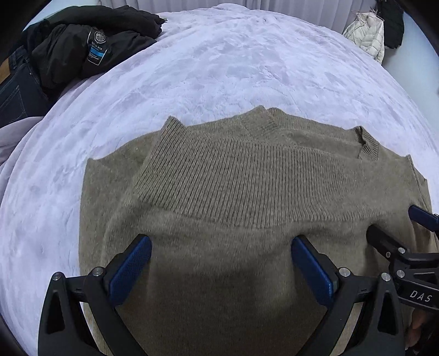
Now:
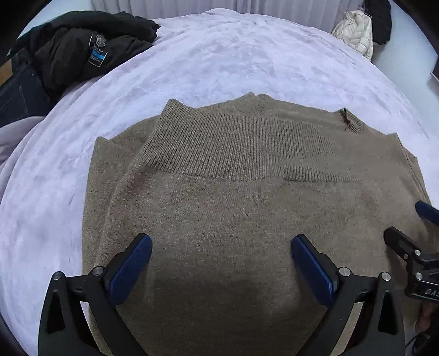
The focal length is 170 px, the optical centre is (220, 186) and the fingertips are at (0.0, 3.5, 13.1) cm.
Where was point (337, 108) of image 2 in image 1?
[353, 124]
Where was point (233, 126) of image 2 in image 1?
[240, 156]
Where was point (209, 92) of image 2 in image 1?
[215, 102]
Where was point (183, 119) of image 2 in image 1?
[183, 145]
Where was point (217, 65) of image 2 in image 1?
[224, 67]
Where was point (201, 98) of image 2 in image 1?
[205, 109]
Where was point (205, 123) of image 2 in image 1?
[208, 151]
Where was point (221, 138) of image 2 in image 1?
[225, 172]
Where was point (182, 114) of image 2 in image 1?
[183, 139]
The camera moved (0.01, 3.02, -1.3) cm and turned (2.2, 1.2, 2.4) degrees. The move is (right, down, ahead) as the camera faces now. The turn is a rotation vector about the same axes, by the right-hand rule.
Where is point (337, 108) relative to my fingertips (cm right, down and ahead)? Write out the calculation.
Same point in image 1: (353, 124)
Lens distortion: too large to triangulate
Estimated depth ≈ 18.4 cm
Right of the camera ≈ 17.0 cm
Down from the camera ≈ -11.5 cm
From the fingertips = (right, down, depth) - fingertips = (17.0, -11.5, 18.4) - (0.0, 3.5, 13.1) = (17.0, -15.0, 5.3) cm
Would the fingertips close on that exact spot? no
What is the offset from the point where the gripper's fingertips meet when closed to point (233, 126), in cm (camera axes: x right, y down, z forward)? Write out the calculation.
Same point in image 1: (240, 156)
Lens distortion: too large to triangulate
Estimated depth ≈ 14.7 cm
Right of the camera ≈ 1.1 cm
Down from the camera ≈ -5.6 cm
From the fingertips = (right, down, depth) - fingertips = (1.1, -5.6, 14.7) - (0.0, 3.5, 13.1) = (1.1, -9.1, 1.6) cm
Would the fingertips close on that exact spot? no
